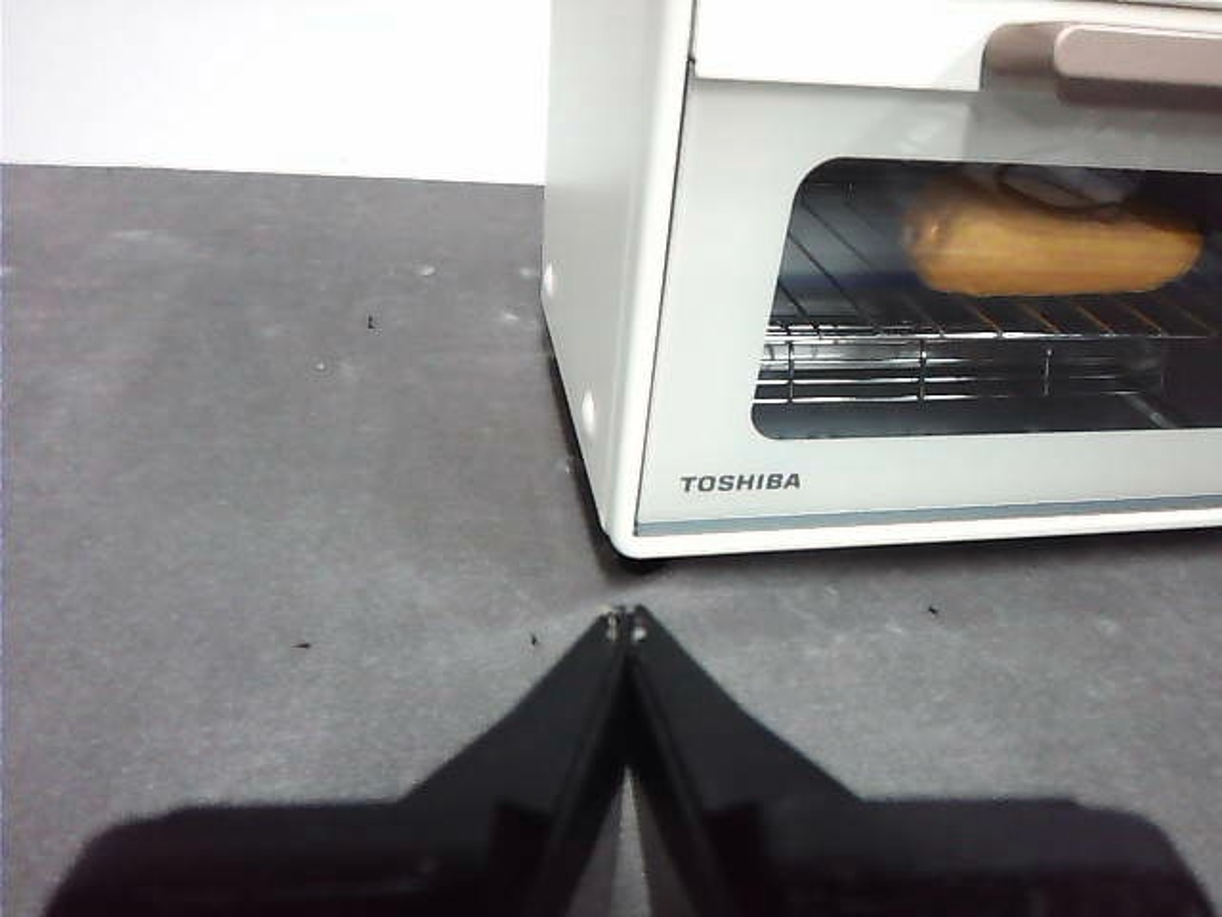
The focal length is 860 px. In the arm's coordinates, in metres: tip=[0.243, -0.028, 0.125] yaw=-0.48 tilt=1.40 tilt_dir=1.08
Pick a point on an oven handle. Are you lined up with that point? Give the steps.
Oven handle: at (1096, 65)
Going straight down, the gripper lands: below the image
Gap right in the image ≈ 0.098 m
Gap up in the image ≈ 0.121 m
Image right, in the arm's axes = (cos(yaw), sin(yaw)) = (cos(-0.48), sin(-0.48)) = (0.887, -0.462)
Image up, in the arm's axes = (-sin(yaw), cos(yaw)) = (0.462, 0.887)
Move = gap right * image right + gap up * image up = 0.098 * (0.887, -0.462) + 0.121 * (0.462, 0.887) = (0.143, 0.062) m
New position = tip + move = (0.243, -0.028) + (0.143, 0.062) = (0.386, 0.034) m
Distance to move = sqrt(0.143^2 + 0.062^2) = 0.156 m
Lined up (within 0.02 m)? 0.156 >= 0.02, so no
